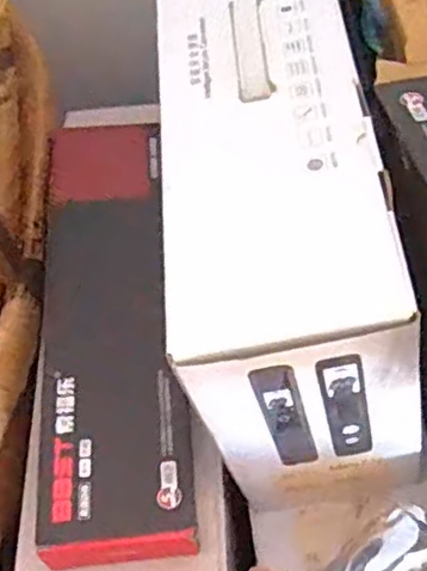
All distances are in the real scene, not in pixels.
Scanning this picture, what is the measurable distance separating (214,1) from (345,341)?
294 millimetres

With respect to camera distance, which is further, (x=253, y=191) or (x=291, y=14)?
(x=291, y=14)

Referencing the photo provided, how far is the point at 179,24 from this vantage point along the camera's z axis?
1.748 feet

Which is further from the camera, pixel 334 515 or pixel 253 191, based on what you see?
pixel 334 515

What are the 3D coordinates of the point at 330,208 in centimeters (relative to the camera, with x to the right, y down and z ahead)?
(6.5, -4.2, 41.4)

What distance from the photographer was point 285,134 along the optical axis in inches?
17.80

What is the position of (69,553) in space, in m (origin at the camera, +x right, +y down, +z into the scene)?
(-0.091, 0.170, 0.476)

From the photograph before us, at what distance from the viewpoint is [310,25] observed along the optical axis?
0.510 metres

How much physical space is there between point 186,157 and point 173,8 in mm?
146

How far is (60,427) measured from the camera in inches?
20.69

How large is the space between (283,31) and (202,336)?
0.779 ft

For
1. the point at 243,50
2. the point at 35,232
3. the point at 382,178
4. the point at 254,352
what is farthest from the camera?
the point at 35,232

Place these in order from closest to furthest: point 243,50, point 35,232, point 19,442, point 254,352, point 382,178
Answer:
point 254,352, point 382,178, point 243,50, point 19,442, point 35,232

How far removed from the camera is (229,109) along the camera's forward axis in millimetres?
477

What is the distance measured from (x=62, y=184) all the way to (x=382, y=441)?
0.387 metres

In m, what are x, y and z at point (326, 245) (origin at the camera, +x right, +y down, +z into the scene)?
(0.060, -0.021, 0.400)

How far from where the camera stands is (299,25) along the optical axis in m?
0.510

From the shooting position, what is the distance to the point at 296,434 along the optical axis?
0.440 m

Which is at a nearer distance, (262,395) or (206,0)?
(262,395)

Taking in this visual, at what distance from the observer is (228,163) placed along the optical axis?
0.448 m

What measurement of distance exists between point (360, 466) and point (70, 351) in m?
0.244

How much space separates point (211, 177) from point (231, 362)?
12.1 cm

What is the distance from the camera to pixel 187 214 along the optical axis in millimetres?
431
